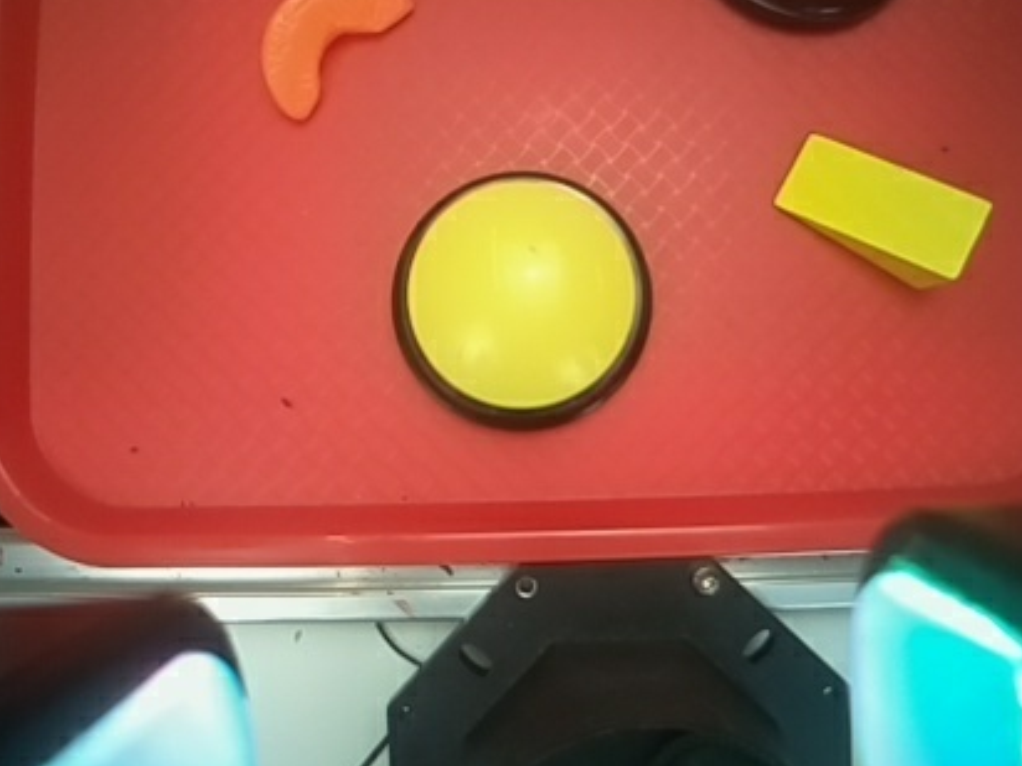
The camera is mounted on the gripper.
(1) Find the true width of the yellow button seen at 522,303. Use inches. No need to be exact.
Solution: About 3in.
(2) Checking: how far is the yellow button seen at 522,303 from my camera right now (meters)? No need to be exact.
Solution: About 0.25m.
